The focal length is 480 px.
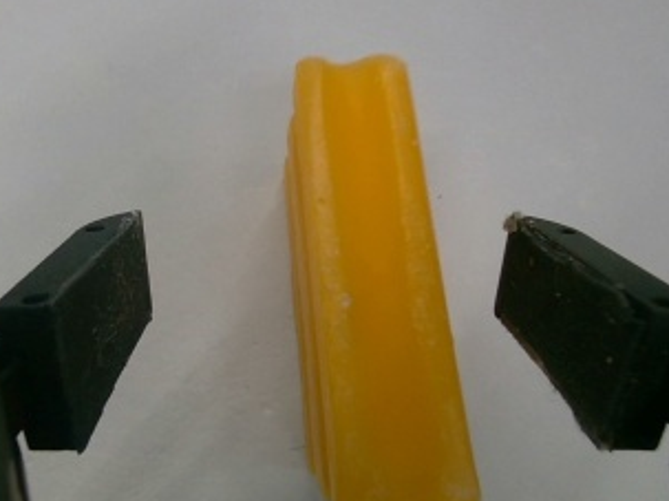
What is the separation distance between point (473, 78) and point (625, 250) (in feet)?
0.30

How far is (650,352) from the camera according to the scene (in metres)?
0.07

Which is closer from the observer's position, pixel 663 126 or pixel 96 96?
pixel 96 96

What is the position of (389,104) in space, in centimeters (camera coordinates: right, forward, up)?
(1.4, 12.3, 3.7)

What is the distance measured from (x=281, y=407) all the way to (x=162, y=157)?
10.4 centimetres

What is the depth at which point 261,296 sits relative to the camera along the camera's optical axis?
172mm

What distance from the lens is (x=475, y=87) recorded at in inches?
8.15

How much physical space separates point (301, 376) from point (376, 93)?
0.10m

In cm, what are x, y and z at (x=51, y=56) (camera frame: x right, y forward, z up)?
(-11.6, 18.7, 8.0)

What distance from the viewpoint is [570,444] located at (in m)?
0.17

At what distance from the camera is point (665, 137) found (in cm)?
21.2

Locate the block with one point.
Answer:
(374, 288)

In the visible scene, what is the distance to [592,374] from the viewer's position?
8.2 centimetres

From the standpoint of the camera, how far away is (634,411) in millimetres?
78

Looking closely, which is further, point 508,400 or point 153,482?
point 508,400

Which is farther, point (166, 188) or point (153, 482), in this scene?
point (166, 188)

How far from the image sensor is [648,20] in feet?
0.75

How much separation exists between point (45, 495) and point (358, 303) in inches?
4.92
